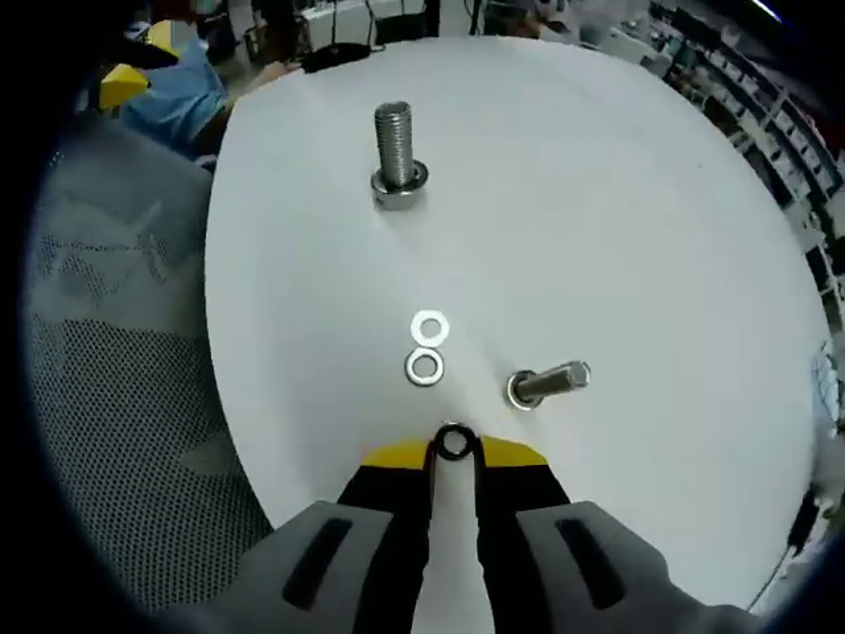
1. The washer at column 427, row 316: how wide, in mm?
20 mm
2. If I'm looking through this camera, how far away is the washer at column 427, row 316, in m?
0.143 m
